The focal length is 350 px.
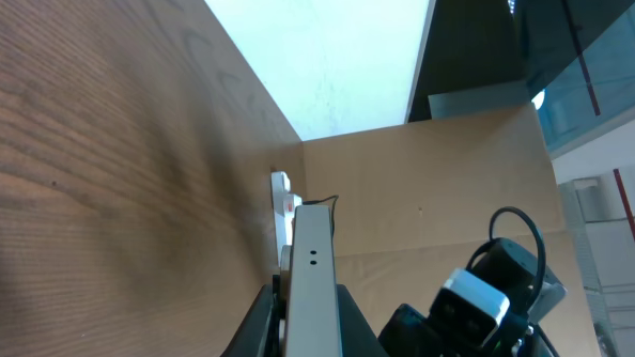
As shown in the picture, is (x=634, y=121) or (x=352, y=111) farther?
(x=634, y=121)

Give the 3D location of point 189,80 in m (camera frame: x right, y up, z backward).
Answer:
(-0.170, 0.130, -0.458)

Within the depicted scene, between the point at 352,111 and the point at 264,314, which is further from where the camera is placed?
the point at 352,111

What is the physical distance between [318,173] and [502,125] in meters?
0.62

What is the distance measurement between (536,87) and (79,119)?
1.22 m

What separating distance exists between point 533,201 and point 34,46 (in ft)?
3.88

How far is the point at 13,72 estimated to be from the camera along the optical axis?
0.714 feet

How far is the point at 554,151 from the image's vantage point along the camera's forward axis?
239.6 centimetres

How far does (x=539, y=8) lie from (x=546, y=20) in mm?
63

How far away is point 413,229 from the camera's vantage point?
3.603 ft

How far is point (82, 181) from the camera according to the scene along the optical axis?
0.26 m

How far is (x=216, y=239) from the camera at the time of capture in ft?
1.55

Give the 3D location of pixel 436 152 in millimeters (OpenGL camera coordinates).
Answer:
(388, 85, -1132)

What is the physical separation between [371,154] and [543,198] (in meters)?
0.54

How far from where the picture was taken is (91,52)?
287 mm

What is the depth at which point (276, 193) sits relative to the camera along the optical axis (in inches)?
30.34

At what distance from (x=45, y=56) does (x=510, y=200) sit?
1.14 meters

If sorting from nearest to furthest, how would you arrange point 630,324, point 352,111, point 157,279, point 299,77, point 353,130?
point 157,279
point 299,77
point 352,111
point 353,130
point 630,324

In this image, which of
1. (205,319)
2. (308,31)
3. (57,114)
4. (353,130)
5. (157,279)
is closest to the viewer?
(57,114)

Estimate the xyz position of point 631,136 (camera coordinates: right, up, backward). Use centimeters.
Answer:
(180.9, 24.4, -199.4)

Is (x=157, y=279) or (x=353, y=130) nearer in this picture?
(x=157, y=279)

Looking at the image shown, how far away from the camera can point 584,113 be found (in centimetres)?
295.0

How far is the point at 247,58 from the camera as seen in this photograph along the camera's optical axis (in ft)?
2.33
